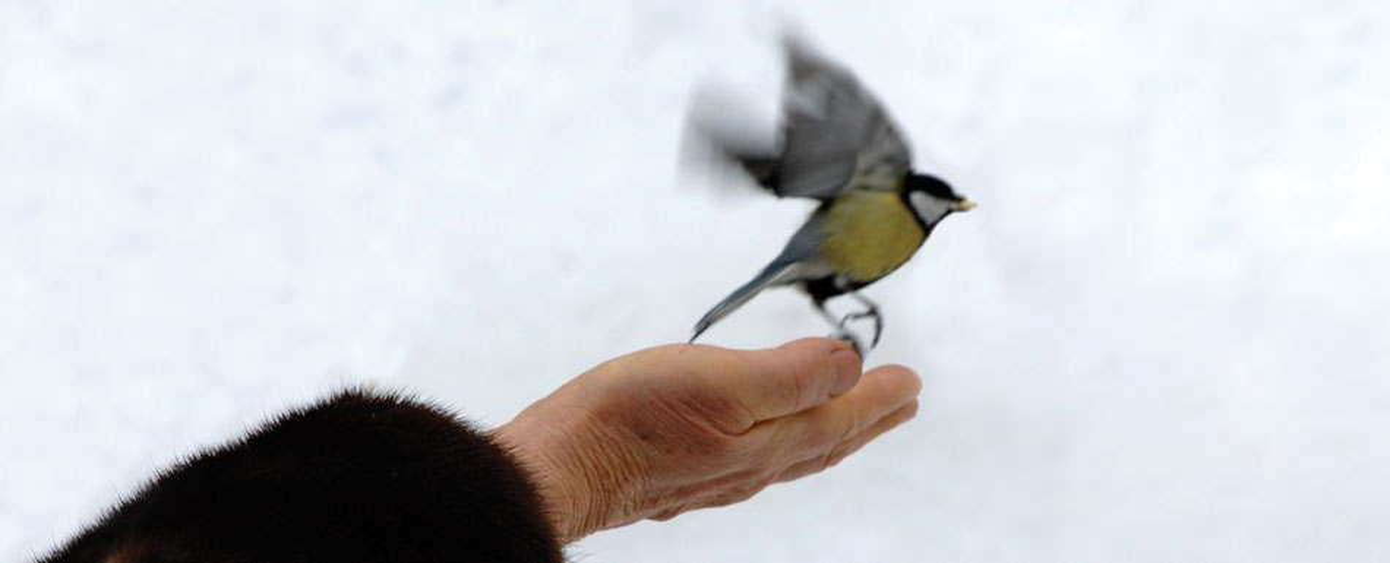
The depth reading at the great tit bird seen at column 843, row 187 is 78.4 centimetres.
